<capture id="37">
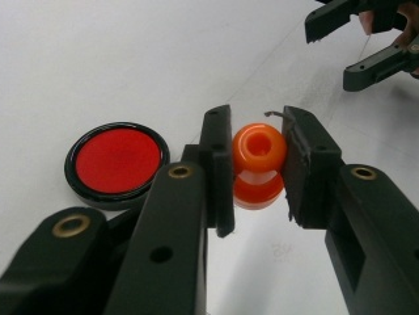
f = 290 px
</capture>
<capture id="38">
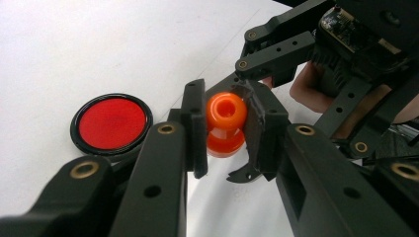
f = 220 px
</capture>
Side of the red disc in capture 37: left.
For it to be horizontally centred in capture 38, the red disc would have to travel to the right.
